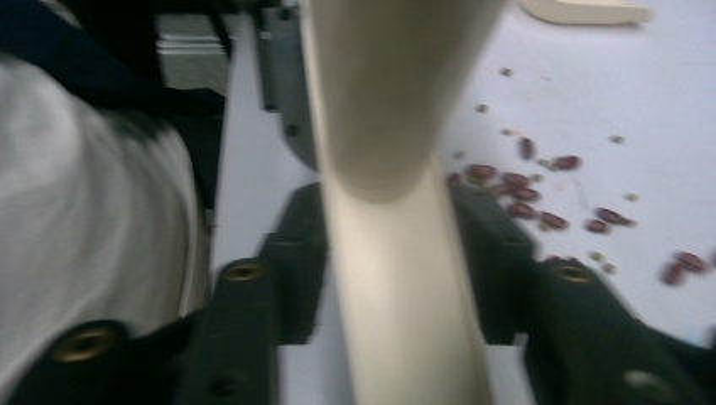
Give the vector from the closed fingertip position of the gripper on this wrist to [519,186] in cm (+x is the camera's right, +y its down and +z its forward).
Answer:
(8.5, -1.6, 10.0)

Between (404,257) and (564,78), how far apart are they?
0.831 feet

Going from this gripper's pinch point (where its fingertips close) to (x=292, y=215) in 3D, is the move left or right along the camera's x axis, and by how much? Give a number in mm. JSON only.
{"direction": "left", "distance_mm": 25}

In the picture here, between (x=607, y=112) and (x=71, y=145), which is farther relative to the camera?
(x=607, y=112)

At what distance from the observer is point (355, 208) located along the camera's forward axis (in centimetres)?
8.7

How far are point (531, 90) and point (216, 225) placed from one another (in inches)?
8.84

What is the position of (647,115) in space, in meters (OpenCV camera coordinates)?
(0.200, -0.060, 0.251)

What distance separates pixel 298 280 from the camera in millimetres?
76

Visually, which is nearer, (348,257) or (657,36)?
(348,257)

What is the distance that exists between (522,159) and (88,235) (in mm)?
236

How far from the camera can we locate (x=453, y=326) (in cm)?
7.3

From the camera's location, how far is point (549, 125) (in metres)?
0.240

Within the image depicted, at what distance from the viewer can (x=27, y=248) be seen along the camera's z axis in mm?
148

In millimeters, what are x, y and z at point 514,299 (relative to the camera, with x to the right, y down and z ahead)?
(32, 20, 75)

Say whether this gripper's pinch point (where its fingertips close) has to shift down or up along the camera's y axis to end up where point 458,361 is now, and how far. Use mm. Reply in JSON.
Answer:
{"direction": "down", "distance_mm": 24}

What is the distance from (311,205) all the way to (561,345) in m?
0.061

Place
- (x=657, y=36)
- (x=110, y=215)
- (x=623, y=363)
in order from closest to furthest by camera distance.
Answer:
1. (x=623, y=363)
2. (x=110, y=215)
3. (x=657, y=36)

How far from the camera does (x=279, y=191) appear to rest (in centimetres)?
20.5

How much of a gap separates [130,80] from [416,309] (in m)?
0.284

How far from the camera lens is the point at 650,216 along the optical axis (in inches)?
8.20

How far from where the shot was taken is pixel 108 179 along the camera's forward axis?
0.190 metres

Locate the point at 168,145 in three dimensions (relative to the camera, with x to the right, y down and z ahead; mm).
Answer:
(-130, -39, 251)

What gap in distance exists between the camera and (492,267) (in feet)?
0.251

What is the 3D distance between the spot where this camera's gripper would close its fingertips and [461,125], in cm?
14.7

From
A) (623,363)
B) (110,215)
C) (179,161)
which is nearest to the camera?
(623,363)

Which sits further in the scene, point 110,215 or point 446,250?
point 110,215

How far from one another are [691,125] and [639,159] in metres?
0.059
